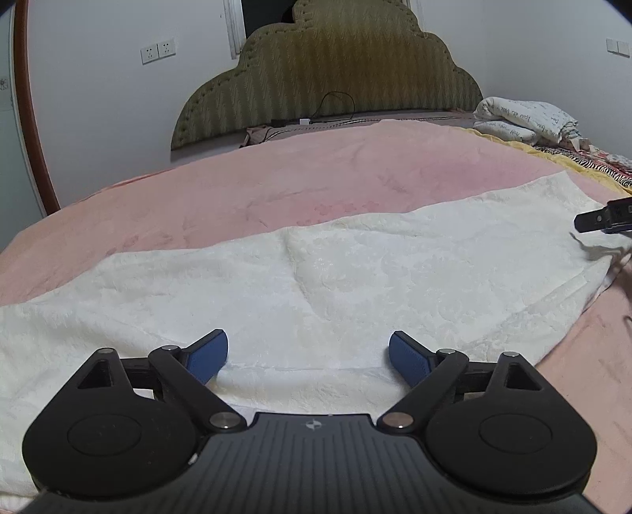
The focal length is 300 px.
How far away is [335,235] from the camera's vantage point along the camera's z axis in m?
0.252

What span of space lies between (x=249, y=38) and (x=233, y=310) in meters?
1.483

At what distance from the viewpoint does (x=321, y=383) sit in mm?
131

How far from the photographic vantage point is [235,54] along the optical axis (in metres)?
1.154

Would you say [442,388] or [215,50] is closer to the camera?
[442,388]

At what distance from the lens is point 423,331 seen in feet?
0.528

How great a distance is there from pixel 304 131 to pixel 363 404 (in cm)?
117.6

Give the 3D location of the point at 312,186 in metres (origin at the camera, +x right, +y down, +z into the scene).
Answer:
(-0.001, -0.105, 0.384)

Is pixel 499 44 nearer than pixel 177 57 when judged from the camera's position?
No

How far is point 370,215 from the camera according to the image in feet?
0.924

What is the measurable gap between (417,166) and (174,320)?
1.287ft

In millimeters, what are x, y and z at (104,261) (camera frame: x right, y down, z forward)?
(-193, -4, 226)

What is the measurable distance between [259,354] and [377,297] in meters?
0.084

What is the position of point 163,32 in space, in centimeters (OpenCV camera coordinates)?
(-72.4, -112.4, 96.0)

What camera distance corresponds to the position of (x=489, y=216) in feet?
0.857

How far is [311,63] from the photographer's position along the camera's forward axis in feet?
4.105

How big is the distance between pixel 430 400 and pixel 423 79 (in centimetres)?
192.4

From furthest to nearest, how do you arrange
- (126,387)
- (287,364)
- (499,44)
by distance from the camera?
(499,44) → (287,364) → (126,387)

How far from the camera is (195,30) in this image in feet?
3.345

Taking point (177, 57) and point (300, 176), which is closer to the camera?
point (300, 176)

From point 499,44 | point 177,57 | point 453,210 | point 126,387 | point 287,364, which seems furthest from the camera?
point 499,44

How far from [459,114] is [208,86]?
149.9 centimetres

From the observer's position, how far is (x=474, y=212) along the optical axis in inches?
10.66
